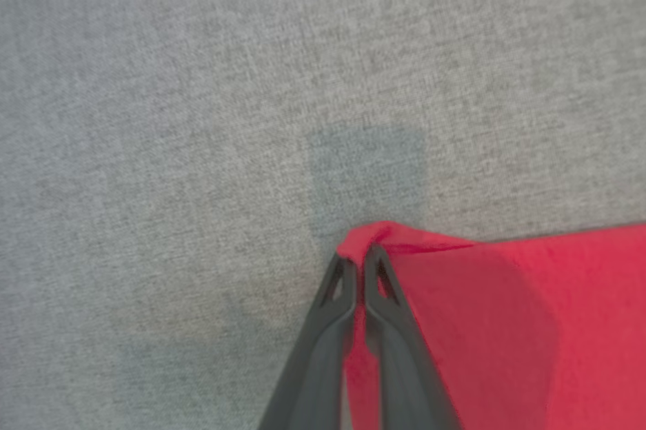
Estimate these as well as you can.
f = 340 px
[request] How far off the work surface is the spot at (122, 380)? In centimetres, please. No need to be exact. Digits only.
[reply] 0
